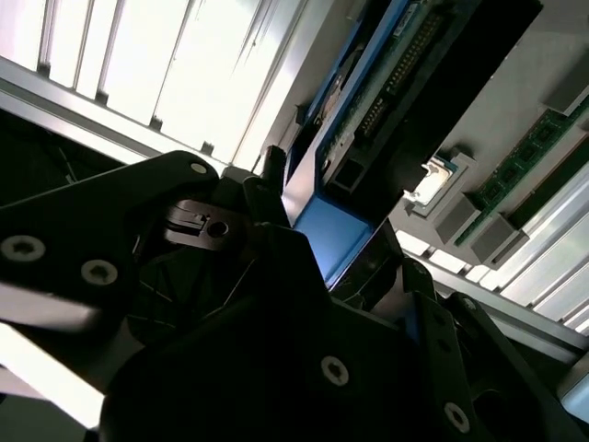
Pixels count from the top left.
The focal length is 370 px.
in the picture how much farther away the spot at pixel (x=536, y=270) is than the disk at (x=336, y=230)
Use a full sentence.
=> From the camera, the spot at pixel (x=536, y=270) is more distant than the disk at (x=336, y=230) by 20.1 centimetres.
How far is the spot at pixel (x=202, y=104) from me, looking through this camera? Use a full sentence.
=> From the look of it, the spot at pixel (x=202, y=104) is 25.1 centimetres from the camera.
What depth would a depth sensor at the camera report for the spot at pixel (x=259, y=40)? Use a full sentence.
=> The picture puts the spot at pixel (x=259, y=40) at a depth of 23.0 centimetres.
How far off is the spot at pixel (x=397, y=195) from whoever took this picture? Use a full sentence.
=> Measured from the camera, the spot at pixel (x=397, y=195) is 10.8 centimetres away.
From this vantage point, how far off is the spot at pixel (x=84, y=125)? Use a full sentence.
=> Seen from the camera, the spot at pixel (x=84, y=125) lies at a depth of 26.2 centimetres.
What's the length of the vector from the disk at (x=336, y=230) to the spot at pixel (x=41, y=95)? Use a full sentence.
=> The Euclidean distance from the disk at (x=336, y=230) to the spot at pixel (x=41, y=95) measures 25.1 centimetres.
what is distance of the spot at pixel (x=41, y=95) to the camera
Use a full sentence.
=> The picture puts the spot at pixel (x=41, y=95) at a depth of 25.1 centimetres.
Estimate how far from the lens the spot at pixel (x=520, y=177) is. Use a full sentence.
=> The spot at pixel (x=520, y=177) has a depth from the camera of 23.6 centimetres.
